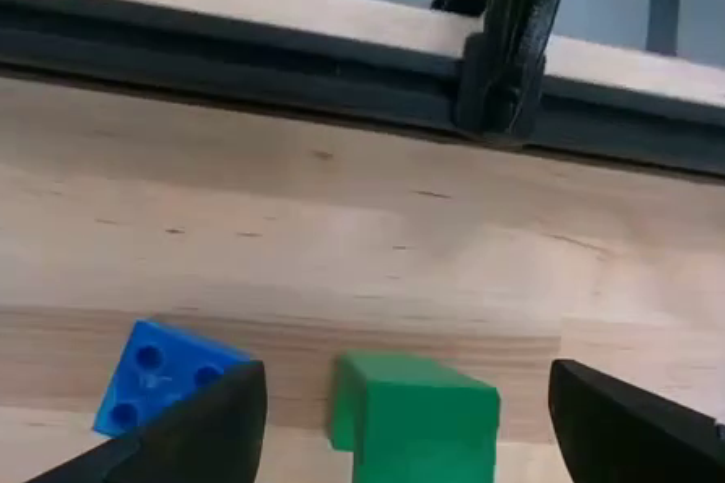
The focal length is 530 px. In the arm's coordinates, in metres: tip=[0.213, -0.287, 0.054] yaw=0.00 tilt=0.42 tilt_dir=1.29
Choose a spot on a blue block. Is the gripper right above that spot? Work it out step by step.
Blue block: at (159, 376)
Where the gripper would land: (411, 379)
Offset right in the image ~ -0.061 m
Offset up in the image ~ -0.003 m
Image right, in the arm's axes = (cos(yaw), sin(yaw)) = (cos(0.00), sin(0.00)) = (1.000, 0.000)
Image up, in the arm's axes = (-sin(yaw), cos(yaw)) = (0.000, 1.000)
Move = offset right * image right + offset up * image up = -0.061 * (1.000, 0.000) + (-0.003) * (0.000, 1.000) = (-0.061, -0.003) m
New position = tip + move = (0.213, -0.287) + (-0.061, -0.003) = (0.152, -0.290) m
Distance to move = sqrt((-0.061)**2 + (-0.003)**2) = 0.061 m
Lined up (within 0.02 m)? 0.061 >= 0.02, so no
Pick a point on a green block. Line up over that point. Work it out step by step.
Green block: at (414, 435)
Where the gripper would land: (411, 379)
Offset right in the image ~ 0.001 m
Offset up in the image ~ -0.012 m
Image right, in the arm's axes = (cos(yaw), sin(yaw)) = (cos(0.00), sin(0.00)) = (1.000, 0.000)
Image up, in the arm's axes = (-sin(yaw), cos(yaw)) = (0.000, 1.000)
Move = offset right * image right + offset up * image up = 0.001 * (1.000, 0.000) + (-0.012) * (0.000, 1.000) = (0.001, -0.012) m
New position = tip + move = (0.213, -0.287) + (0.001, -0.012) = (0.214, -0.299) m
Distance to move = sqrt(0.001**2 + (-0.012)**2) = 0.012 m
Lined up to begin with (within 0.02 m)? 0.012 < 0.02, so yes
